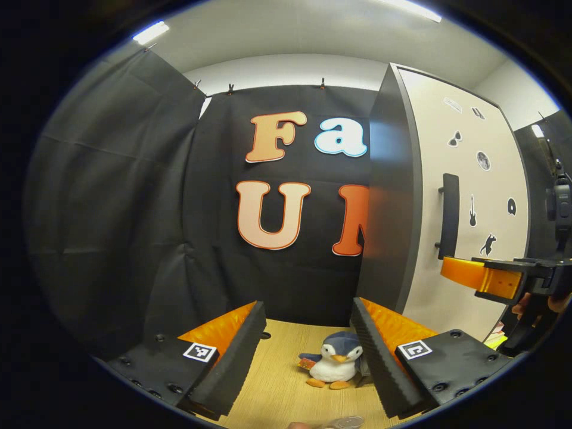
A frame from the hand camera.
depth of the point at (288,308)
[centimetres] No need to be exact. Approximately 71 cm.
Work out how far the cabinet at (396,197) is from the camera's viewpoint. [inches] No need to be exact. Approximately 13 in.
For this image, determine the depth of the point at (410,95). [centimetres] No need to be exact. Approximately 24 cm.
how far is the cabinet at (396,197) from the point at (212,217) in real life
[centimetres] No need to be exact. Approximately 74 cm.
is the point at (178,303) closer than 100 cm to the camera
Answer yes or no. Yes.
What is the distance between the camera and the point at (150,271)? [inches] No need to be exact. Approximately 23 in.
